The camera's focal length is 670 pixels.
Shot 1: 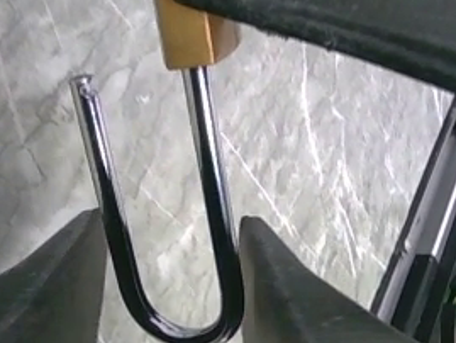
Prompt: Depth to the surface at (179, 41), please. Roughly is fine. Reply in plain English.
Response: Somewhere near 10 cm.

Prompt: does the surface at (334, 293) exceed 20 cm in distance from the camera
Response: No

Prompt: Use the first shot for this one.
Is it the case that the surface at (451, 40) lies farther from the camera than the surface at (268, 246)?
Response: No

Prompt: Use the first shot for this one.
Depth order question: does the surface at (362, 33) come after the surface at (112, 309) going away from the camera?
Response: No

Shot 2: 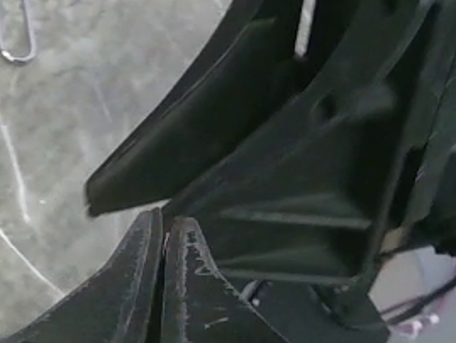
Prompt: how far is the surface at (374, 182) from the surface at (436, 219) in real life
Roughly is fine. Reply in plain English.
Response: Best guess: 31 cm.

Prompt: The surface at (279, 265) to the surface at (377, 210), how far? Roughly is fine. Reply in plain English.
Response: 4 cm

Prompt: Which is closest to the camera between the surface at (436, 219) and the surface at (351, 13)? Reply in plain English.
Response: The surface at (351, 13), I think.

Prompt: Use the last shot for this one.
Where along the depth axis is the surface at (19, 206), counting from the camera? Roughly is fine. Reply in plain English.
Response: 37 cm from the camera.

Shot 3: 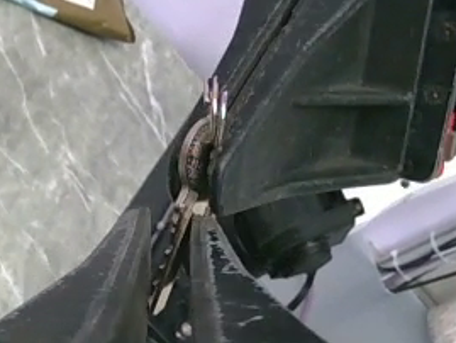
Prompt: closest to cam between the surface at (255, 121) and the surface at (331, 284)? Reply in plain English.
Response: Should be the surface at (255, 121).

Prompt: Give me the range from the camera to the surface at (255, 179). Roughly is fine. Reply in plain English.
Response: 16 cm or so.

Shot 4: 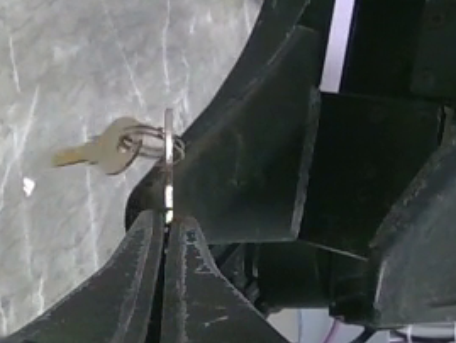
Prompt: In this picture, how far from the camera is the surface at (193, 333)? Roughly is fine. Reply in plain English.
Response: 8 cm, roughly.

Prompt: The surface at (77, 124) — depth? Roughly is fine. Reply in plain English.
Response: 38 cm from the camera.

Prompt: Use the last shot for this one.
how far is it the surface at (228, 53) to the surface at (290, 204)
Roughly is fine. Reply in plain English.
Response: Best guess: 36 cm.

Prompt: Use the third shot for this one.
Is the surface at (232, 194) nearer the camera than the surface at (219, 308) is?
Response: No

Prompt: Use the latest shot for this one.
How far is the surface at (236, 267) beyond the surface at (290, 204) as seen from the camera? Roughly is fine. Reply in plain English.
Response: 29 cm.

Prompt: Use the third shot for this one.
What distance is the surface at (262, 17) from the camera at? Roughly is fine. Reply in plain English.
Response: The camera is 17 cm from the surface at (262, 17).

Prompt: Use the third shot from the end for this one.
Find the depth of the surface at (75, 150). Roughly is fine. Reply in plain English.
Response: Close to 40 cm.

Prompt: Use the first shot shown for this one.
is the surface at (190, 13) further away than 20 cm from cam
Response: No

